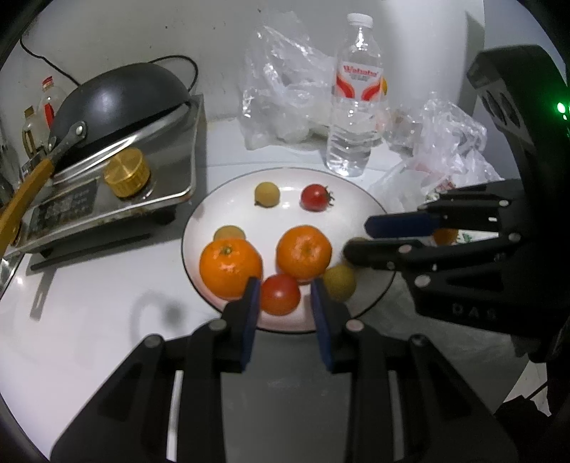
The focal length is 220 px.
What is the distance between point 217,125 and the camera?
0.459 metres

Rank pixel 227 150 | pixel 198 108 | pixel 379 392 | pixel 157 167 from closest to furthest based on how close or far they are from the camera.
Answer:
1. pixel 379 392
2. pixel 157 167
3. pixel 198 108
4. pixel 227 150

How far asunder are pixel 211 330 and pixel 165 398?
0.032m

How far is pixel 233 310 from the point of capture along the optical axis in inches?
3.53

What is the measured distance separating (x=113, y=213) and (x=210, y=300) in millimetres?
112

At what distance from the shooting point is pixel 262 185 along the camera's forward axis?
0.215m

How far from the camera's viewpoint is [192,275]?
0.452ft

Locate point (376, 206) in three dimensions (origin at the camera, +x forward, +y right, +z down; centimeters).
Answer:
(19.3, 8.8, -2.2)

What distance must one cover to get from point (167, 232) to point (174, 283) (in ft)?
0.221

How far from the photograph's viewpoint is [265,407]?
103 mm

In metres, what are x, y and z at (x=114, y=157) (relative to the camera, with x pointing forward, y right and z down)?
(0.133, -0.138, -0.060)

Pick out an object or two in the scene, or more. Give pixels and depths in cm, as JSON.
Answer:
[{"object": "red tomato", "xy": [280, 294], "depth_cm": 11.5}, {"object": "white plate", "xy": [235, 185], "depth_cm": 21.8}, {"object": "black wok", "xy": [118, 96], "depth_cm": 19.3}]

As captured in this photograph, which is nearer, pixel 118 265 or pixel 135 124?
pixel 118 265

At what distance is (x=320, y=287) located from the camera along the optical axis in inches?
4.29

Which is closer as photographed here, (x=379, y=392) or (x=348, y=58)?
(x=379, y=392)

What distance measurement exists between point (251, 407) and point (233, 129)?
18.65 inches

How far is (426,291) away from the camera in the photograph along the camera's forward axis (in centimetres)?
7.1

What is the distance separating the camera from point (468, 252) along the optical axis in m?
0.071
